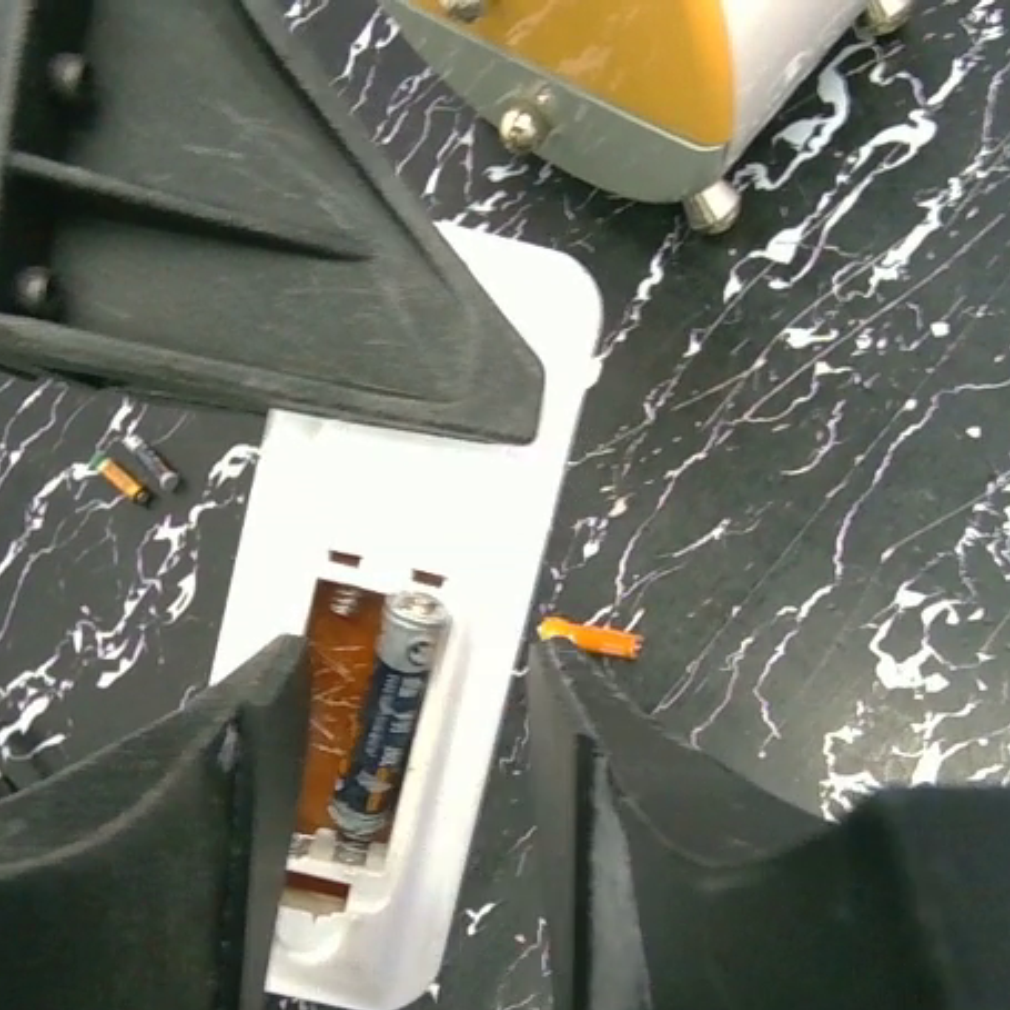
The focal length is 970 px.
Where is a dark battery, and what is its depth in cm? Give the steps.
Pixel: (411, 631)
Edge pixels: (355, 840), (423, 591)
Apparent size = √((423 - 355)² + (840 - 591)²) = 258 px
Real size ≈ 4.2 cm
Depth = focal length · real size / apparent size = 970 · 4.2 / 258 = 15.8 cm
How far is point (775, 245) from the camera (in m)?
0.44
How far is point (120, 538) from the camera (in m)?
0.53
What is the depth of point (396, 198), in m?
0.14
